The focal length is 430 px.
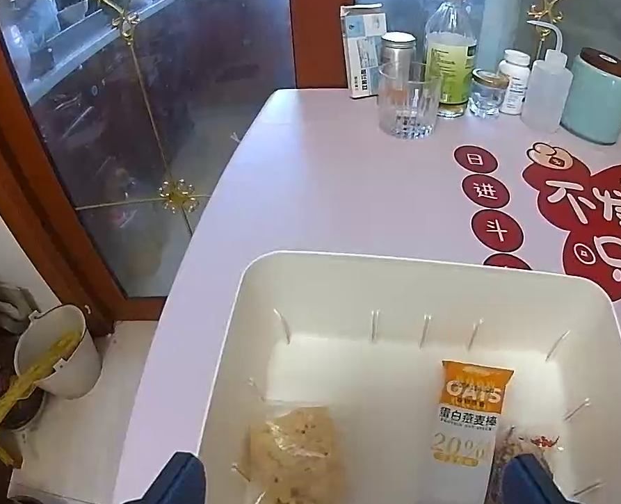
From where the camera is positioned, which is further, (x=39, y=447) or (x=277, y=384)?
(x=39, y=447)

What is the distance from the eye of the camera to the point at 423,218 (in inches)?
16.36

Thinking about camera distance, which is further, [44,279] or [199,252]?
[44,279]

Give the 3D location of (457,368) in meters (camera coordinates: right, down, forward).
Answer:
(0.101, 0.078, 0.272)

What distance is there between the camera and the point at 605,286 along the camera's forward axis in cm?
34.3

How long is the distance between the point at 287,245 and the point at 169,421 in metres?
0.19

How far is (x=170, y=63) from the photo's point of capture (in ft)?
2.30

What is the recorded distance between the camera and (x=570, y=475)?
219 millimetres

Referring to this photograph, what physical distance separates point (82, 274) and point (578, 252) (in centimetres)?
116.0

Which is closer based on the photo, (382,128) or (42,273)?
(382,128)

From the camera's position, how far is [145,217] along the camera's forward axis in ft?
3.21

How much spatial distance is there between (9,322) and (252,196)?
1.03m

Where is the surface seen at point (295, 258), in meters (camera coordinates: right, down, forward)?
(-0.009, 0.004, 0.270)

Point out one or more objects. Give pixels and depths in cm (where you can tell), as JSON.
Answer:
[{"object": "teal jar", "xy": [599, 97], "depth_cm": 49.1}, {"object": "pale rice crisp", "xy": [296, 466], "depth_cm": 22.4}, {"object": "glass", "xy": [407, 101]}, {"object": "white bin", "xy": [282, 292], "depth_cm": 29.0}]

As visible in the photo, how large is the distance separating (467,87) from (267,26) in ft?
1.10

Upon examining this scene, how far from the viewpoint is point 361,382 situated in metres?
0.29

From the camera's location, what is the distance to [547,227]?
40.2 centimetres

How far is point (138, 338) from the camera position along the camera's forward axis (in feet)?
3.99
